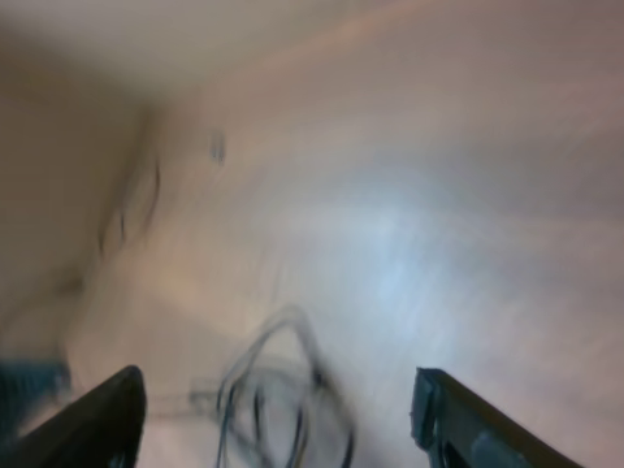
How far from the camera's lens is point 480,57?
13.14 inches

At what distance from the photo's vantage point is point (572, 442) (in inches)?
8.49

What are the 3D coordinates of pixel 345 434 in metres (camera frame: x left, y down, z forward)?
(-0.024, 0.146, 0.307)

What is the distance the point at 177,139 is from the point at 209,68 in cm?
14.0

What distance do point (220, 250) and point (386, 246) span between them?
0.819 feet

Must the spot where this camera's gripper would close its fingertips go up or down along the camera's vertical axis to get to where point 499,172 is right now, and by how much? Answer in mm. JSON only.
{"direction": "up", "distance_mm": 76}

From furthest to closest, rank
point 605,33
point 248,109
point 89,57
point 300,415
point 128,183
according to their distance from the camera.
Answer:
point 128,183 → point 89,57 → point 248,109 → point 300,415 → point 605,33

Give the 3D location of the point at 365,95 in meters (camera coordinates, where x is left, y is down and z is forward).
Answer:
(-0.052, -0.136, 0.418)

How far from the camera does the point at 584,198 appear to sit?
250mm

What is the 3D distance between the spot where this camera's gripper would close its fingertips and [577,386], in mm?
195

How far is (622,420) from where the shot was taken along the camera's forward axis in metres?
0.206

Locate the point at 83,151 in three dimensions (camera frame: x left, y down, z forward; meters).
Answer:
(0.492, -0.178, 0.875)

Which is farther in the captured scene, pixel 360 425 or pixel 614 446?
pixel 360 425

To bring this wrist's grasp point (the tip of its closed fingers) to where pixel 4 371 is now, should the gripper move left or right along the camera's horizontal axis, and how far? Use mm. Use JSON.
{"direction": "left", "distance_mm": 167}

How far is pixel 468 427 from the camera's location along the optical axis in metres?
0.073

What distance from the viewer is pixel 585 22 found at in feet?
0.929

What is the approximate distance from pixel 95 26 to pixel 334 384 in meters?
0.686

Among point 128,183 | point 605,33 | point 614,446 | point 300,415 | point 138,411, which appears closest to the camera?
point 138,411

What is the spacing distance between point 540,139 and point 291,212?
23.5 centimetres

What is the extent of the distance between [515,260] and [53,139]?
90.1cm

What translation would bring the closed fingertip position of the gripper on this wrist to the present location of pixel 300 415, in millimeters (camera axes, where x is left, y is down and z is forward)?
(3, 112, 247)

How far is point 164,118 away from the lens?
0.849 meters

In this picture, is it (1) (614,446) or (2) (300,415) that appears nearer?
(1) (614,446)

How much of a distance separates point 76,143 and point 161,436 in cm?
66.6

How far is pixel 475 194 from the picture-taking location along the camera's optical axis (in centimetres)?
29.9

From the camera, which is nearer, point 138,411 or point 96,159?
point 138,411

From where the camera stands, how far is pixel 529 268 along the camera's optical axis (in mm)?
258
